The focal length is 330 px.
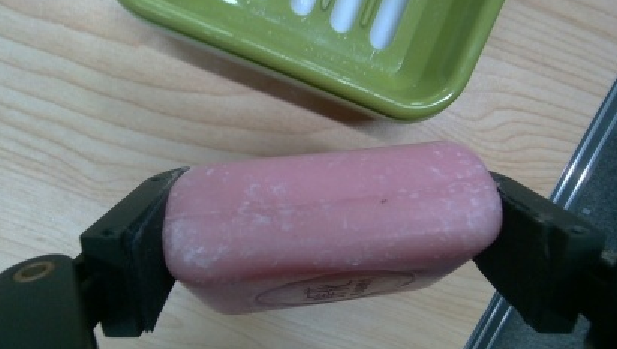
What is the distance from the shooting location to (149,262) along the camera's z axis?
0.066 meters

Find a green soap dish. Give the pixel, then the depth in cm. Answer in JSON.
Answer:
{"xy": [327, 47], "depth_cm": 13.2}

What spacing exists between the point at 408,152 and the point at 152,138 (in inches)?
4.38

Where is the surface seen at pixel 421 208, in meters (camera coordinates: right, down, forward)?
(0.023, 0.007, 0.067)

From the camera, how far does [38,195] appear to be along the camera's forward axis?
0.143 metres

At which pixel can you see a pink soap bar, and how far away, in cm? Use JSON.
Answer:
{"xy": [330, 220], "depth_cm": 6.5}

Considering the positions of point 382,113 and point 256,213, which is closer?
point 256,213

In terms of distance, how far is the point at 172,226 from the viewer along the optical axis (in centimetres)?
6.7

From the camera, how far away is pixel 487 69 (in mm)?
149

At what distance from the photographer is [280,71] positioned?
10.7 cm

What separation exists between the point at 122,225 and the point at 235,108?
0.287 feet

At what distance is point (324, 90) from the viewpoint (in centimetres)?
11.1

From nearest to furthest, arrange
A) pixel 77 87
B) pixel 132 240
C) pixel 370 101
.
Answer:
pixel 132 240, pixel 370 101, pixel 77 87

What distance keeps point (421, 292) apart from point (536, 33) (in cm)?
13.5

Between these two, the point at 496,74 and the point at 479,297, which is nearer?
the point at 496,74

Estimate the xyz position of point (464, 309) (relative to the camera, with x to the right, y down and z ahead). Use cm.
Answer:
(8.4, 7.3, 17.5)

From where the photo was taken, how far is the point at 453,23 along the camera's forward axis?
0.122m

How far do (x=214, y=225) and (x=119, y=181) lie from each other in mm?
102

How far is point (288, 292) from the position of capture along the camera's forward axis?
0.080 m
